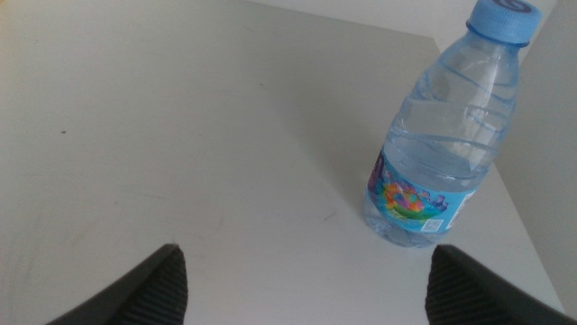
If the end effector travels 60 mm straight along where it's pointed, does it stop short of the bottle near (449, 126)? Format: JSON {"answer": true}
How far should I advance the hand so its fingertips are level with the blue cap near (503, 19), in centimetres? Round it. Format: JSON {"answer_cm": 11}
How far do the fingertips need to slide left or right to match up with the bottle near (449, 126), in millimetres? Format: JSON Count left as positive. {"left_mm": -83}
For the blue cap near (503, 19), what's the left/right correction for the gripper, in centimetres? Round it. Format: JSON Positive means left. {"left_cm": -10}
